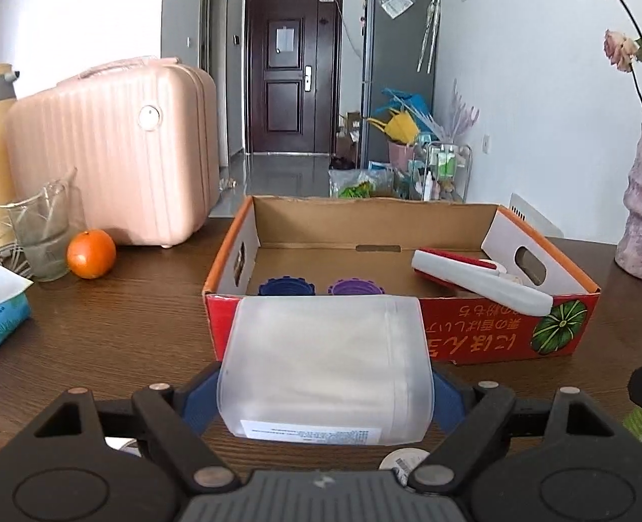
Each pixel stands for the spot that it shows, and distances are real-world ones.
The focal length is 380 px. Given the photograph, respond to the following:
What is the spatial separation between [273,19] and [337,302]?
4730 millimetres

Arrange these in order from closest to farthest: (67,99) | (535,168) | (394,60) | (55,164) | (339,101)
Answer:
(67,99) < (55,164) < (535,168) < (394,60) < (339,101)

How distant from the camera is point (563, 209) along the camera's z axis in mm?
1014

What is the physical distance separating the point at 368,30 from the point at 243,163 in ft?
7.19

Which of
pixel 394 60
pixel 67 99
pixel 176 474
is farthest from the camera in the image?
pixel 394 60

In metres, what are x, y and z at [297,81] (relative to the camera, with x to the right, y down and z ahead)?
(-0.283, -2.164, 4.192)

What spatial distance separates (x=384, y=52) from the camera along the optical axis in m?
2.54

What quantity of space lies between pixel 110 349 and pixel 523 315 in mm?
349

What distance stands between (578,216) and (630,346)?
801 mm

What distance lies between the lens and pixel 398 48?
250.9 centimetres

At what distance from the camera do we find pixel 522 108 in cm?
126.8

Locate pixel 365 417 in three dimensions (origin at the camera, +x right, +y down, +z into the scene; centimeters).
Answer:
(1.5, 5.3, 12.0)

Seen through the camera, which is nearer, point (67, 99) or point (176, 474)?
point (176, 474)

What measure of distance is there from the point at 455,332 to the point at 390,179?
2437 mm

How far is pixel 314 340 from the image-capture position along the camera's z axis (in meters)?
0.14

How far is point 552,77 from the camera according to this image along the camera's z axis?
1.01 meters

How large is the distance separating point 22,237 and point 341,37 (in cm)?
444.7

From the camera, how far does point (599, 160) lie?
0.81 meters

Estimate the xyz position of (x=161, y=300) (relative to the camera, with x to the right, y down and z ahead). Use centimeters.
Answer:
(-16.6, 3.9, 36.5)

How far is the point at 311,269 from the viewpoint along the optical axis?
43.0 centimetres

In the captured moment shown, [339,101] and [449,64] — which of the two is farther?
[339,101]

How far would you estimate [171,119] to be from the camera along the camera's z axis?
382 mm

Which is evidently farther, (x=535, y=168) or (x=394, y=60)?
(x=394, y=60)
